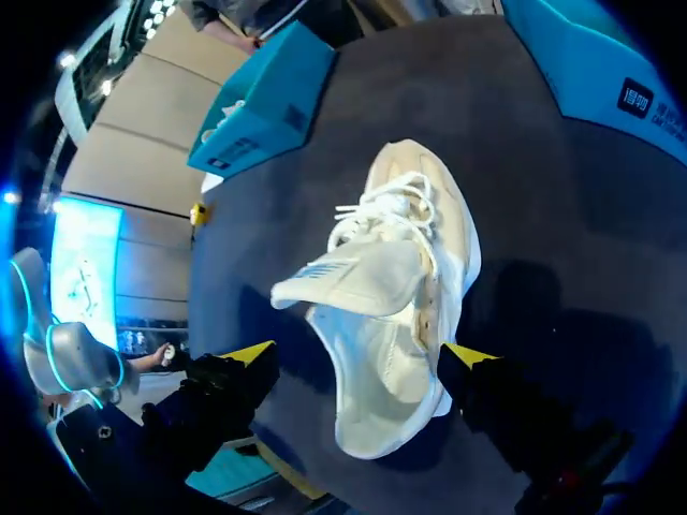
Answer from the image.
nearer of point column 376, row 325 and point column 265, row 141 ... Point column 376, row 325
distance between point column 324, row 246 and point column 258, row 223 ... 193 mm
far object point column 316, row 243 vs point column 258, row 223 ... Point column 258, row 223
dist point column 500, row 202 to point column 316, row 243 ... 242 mm
